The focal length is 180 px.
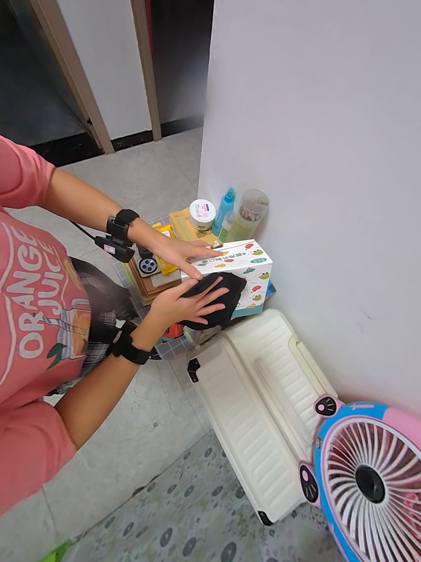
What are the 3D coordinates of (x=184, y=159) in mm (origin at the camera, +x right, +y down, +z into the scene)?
(-237, -1088, 1636)

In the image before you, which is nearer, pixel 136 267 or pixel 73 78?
pixel 136 267

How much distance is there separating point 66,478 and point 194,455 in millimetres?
723

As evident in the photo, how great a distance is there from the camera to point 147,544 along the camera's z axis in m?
0.62

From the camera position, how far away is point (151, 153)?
5.388 ft

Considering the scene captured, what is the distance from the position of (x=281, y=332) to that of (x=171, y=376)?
881 millimetres

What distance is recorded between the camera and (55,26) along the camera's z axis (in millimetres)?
1035

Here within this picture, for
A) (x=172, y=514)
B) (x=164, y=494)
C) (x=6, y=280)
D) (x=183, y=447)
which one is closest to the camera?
(x=6, y=280)

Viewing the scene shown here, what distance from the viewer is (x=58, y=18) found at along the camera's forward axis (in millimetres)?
1017

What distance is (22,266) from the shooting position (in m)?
0.20

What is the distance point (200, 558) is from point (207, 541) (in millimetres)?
35

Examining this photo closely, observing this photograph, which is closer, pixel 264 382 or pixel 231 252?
pixel 231 252

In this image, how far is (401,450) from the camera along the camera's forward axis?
0.953 feet

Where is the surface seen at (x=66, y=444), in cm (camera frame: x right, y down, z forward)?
(-17.9, 20.4, 22.6)

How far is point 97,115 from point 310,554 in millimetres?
2344

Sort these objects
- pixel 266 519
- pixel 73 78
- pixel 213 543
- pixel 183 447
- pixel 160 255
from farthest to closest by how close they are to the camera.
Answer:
pixel 73 78 > pixel 183 447 > pixel 213 543 > pixel 266 519 > pixel 160 255

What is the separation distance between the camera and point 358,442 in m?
0.34

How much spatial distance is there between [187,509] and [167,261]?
0.94m

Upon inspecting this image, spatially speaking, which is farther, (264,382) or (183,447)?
(183,447)

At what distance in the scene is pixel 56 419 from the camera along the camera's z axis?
0.23 meters

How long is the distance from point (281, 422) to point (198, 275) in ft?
1.37

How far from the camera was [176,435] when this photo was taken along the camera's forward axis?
41.24 inches

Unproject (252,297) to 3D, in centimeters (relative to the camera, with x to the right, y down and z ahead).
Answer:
(9.8, 3.8, 41.9)
